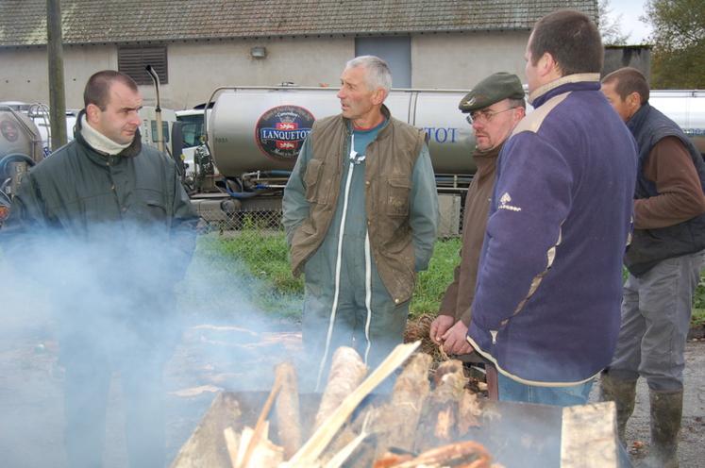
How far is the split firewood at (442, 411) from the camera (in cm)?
225.4
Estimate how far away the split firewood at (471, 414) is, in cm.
223.8
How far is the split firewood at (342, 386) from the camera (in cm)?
234.4
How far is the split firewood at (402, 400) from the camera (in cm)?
220.3
